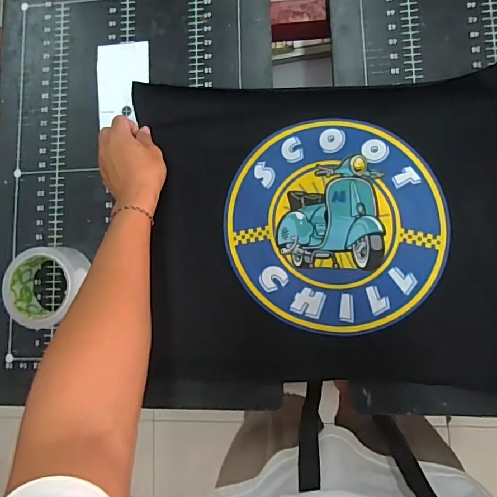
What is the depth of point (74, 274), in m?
0.506
